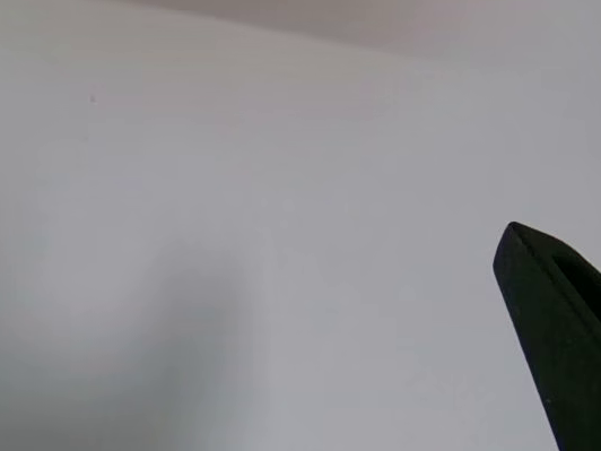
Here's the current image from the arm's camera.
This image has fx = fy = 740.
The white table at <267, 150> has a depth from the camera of 272 mm.
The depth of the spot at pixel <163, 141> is 259 mm.
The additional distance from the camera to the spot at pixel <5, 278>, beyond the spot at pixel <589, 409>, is 120 mm.
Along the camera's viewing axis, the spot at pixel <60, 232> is 231 mm out.
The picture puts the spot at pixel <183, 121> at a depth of 266 mm.
